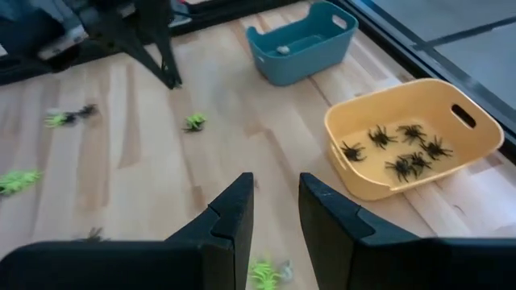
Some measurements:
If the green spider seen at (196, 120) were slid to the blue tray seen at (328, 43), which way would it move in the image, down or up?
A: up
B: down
A: up
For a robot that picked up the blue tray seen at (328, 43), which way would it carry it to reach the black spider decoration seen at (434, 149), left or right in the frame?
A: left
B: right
B: right
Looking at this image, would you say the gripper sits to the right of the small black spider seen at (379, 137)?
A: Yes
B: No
B: No
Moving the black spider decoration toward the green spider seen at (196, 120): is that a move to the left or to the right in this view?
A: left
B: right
A: left
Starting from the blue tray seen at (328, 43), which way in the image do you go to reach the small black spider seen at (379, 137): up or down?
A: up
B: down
B: down
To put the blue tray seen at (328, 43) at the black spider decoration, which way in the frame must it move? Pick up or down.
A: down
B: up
A: down
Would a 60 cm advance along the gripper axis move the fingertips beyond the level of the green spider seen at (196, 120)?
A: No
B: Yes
B: Yes
